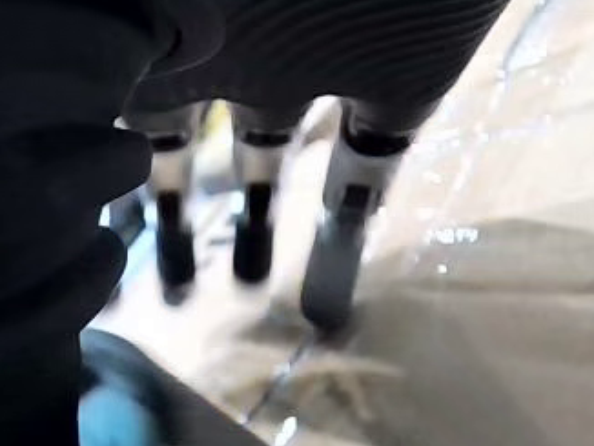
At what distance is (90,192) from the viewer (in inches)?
2.43

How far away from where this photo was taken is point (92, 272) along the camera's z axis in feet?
0.215

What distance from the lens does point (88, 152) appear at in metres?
0.060

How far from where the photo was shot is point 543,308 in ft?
0.469

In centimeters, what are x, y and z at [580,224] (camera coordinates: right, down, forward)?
(6.9, 0.2, 15.6)

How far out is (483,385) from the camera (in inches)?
5.40

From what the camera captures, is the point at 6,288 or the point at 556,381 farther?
the point at 556,381

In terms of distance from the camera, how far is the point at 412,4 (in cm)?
8.4

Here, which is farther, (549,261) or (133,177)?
(549,261)

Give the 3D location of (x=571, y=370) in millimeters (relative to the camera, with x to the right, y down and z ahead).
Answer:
(58, 32, 128)

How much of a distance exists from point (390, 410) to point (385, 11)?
0.332 ft

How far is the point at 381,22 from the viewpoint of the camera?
8.7cm

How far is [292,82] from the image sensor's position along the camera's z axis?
10.0 centimetres

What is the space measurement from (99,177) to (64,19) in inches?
0.68

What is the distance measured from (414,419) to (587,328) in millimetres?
43

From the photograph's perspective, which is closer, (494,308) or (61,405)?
(61,405)

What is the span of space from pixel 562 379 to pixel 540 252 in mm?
40

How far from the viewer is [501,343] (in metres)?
0.143

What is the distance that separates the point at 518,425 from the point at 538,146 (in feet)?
0.311

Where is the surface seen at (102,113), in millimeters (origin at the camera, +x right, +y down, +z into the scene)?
(-22, -13, 63)

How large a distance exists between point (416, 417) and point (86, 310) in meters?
0.103
